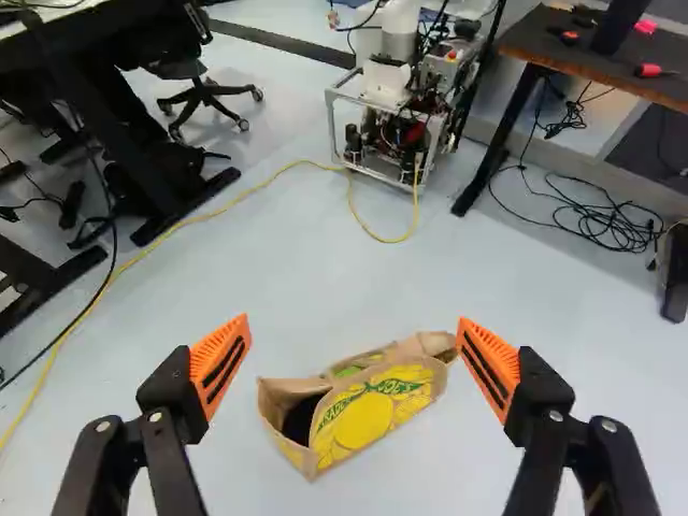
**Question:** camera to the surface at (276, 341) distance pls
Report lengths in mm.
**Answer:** 907 mm

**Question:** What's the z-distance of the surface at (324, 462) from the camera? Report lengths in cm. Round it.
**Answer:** 69 cm

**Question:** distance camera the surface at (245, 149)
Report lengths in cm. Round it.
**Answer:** 150 cm

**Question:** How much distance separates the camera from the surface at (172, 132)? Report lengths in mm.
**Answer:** 1496 mm

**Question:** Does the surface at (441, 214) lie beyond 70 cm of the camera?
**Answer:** Yep

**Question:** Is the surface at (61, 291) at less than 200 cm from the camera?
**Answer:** Yep

